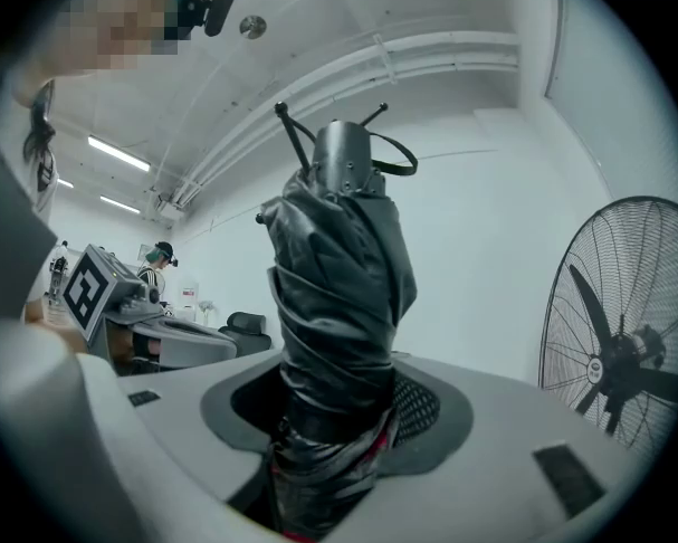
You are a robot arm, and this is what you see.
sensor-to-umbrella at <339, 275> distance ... 0.07 meters
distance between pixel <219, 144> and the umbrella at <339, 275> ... 2.29 meters
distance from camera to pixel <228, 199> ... 2.02 meters
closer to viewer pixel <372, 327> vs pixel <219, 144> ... Pixel <372, 327>
